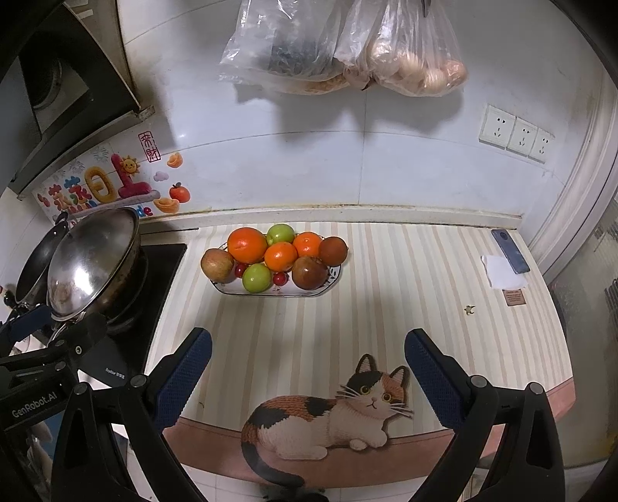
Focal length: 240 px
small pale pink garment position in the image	No small pale pink garment visible
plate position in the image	335,275
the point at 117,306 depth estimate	37 centimeters
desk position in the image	386,309
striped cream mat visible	Yes
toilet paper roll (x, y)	Can't see any toilet paper roll
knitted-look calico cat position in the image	328,417
